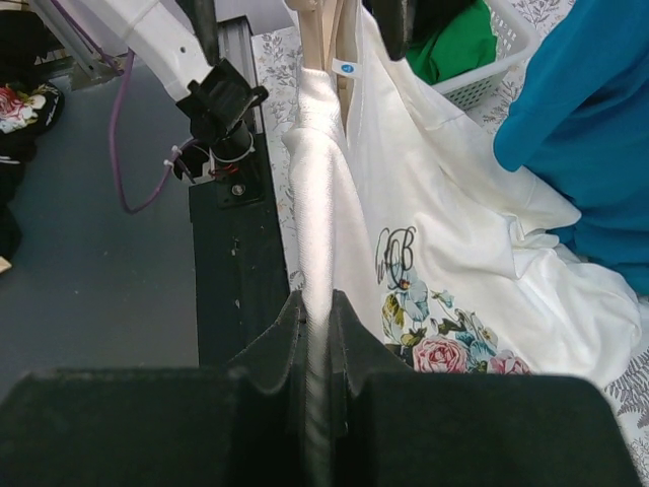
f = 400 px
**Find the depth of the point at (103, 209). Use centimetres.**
60.3 centimetres from the camera.

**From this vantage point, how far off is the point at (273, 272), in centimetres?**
That's 51.6 centimetres.

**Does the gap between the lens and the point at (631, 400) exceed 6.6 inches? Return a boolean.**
True

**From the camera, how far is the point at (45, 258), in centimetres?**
Somewhere near 58.0 centimetres.

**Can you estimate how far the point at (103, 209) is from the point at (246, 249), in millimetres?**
My estimate is 249 millimetres.

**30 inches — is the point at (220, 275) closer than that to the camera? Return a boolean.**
True

